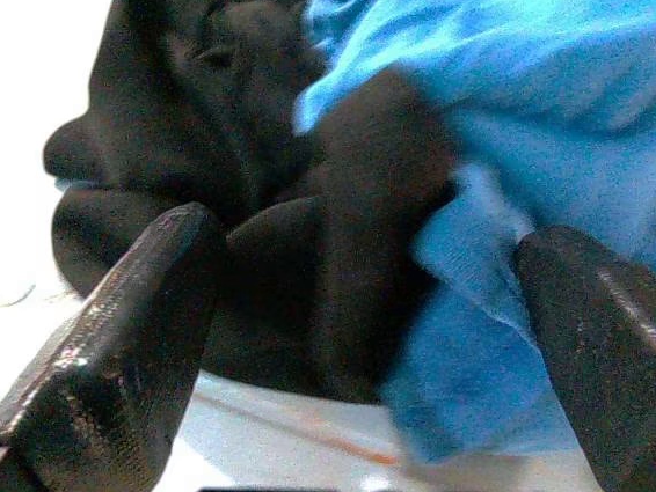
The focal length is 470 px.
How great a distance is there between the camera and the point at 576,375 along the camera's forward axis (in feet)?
0.262

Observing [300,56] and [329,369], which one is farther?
[300,56]

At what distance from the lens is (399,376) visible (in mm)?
107

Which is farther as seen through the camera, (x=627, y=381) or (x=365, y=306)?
(x=365, y=306)

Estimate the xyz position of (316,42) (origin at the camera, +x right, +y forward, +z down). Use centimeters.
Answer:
(-0.4, 16.2, -7.1)

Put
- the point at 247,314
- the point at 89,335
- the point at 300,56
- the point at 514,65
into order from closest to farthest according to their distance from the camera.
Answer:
the point at 89,335 → the point at 514,65 → the point at 247,314 → the point at 300,56

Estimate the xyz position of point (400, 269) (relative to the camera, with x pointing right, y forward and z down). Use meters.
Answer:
(0.015, 0.098, 0.005)

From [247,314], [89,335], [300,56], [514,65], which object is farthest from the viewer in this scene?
[300,56]

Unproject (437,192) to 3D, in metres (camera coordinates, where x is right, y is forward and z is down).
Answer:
(0.022, 0.095, -0.011)

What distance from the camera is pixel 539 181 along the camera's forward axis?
0.095 m

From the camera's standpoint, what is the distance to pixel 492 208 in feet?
0.306

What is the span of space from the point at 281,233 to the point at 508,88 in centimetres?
5.6

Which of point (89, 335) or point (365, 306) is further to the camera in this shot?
point (365, 306)

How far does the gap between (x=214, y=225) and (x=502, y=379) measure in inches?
2.77

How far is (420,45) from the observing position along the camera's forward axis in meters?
0.098

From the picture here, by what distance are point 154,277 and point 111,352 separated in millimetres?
14

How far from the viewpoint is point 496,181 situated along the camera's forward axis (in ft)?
0.315

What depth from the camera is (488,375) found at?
0.105 metres

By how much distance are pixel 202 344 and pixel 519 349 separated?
0.067 m

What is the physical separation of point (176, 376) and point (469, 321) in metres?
0.061

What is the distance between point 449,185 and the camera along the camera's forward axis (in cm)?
9.6

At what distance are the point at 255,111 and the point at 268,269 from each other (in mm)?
63

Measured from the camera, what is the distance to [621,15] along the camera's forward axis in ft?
0.273
